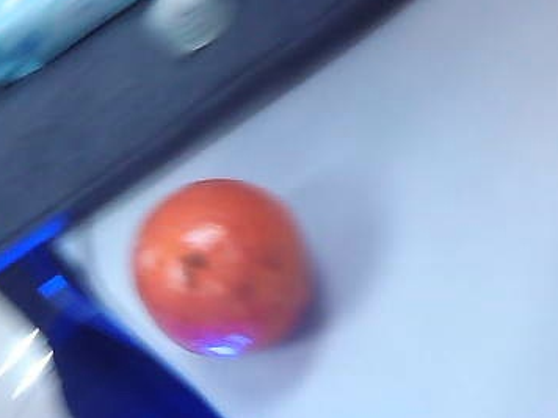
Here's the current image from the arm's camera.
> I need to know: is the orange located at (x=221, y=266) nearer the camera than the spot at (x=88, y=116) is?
yes
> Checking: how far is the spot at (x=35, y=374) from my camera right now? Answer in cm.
about 172.4 centimeters
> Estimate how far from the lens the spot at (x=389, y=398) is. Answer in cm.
about 28.7 centimeters
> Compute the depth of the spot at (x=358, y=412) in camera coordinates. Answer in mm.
about 292 millimeters
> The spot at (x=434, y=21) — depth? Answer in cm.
about 36.8 centimeters
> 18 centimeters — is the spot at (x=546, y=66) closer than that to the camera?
no
